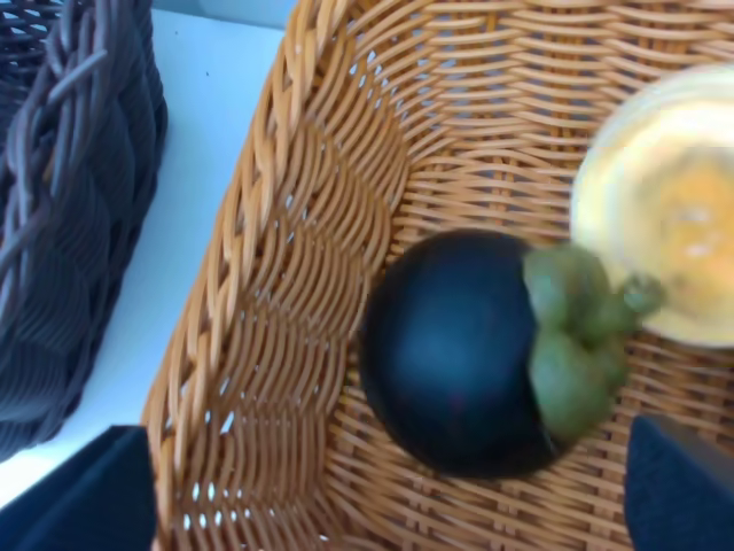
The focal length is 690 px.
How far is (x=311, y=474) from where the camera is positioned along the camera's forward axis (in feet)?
0.316

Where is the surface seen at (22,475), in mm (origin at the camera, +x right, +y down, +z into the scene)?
(-121, 68, 244)

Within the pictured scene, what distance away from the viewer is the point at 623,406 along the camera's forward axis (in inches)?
8.55

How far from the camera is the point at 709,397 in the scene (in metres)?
0.215

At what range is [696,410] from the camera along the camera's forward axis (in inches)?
8.45

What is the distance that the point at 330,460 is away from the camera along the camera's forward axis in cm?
10.0

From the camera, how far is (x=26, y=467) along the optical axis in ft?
0.805

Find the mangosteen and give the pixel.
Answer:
(453, 350)

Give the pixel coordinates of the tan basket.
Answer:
[288, 229]

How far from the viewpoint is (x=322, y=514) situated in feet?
0.284

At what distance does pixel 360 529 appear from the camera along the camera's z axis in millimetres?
217
